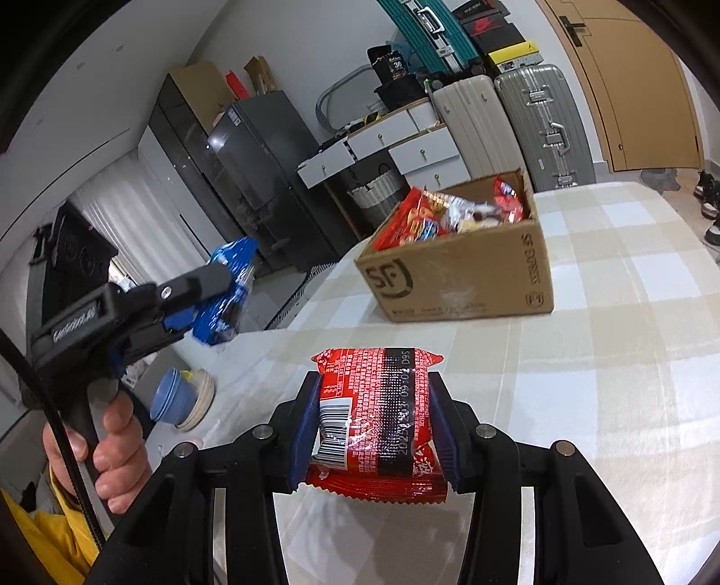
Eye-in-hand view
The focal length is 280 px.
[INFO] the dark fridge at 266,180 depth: 70.1 inches
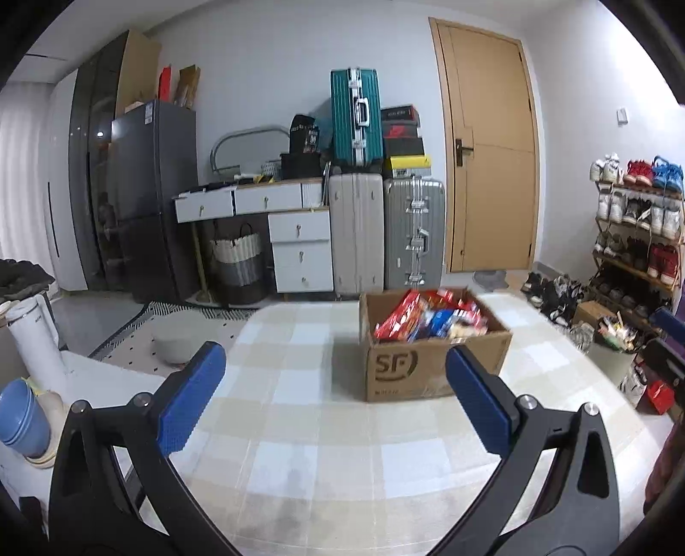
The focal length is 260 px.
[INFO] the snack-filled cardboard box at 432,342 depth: 13.5 inches
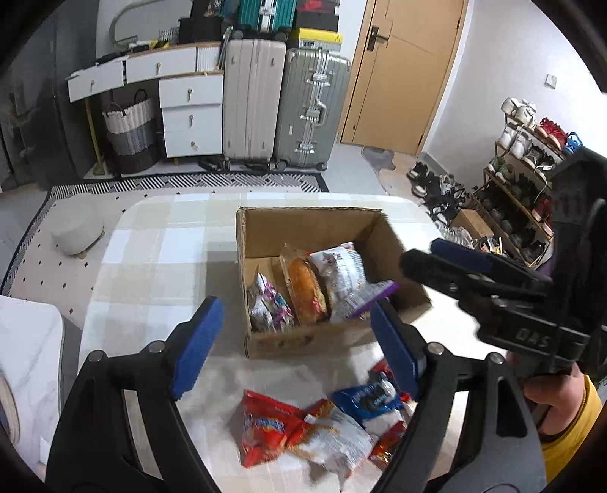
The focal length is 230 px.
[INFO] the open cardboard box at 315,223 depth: 13.4 inches
